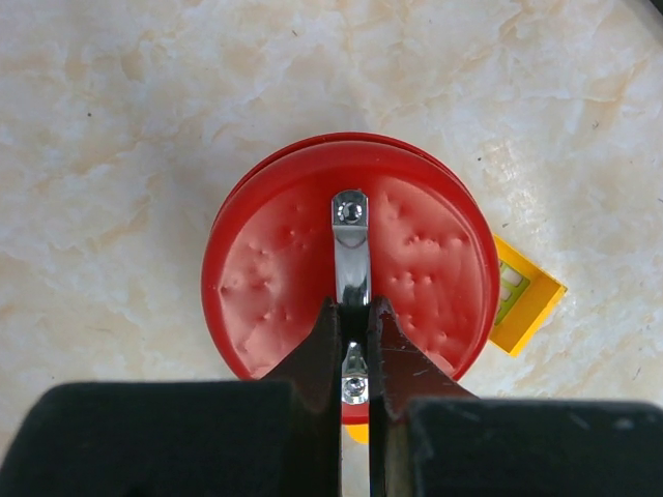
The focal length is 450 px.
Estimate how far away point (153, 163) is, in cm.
31.1
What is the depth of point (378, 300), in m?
0.139
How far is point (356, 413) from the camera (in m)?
0.151
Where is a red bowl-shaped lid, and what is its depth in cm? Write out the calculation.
Location: (269, 258)
Edges: (205, 256), (495, 256)
Span in pixels = 495 - 205 = 290 px
True span ≈ 9.9 cm
Depth = focal length * true span / span in pixels = 450 * 9.9 / 290 = 15.4 cm
